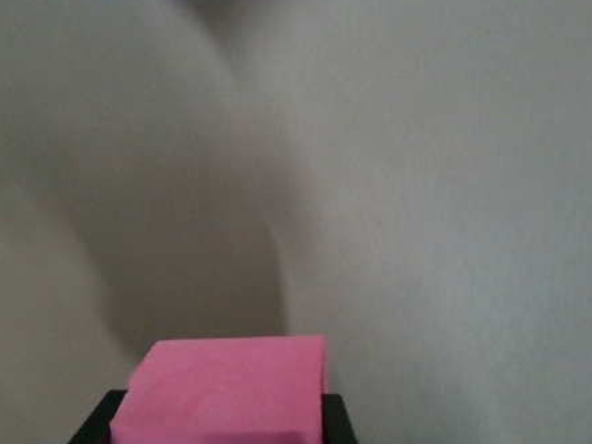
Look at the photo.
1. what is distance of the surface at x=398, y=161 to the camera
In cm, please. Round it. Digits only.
21
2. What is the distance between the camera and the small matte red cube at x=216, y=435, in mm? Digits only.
123
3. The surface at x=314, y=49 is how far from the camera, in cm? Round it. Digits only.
21
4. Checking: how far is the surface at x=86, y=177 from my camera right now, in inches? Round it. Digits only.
9
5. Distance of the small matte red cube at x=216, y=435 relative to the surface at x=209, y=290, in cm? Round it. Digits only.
11
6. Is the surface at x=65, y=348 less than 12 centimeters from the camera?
No
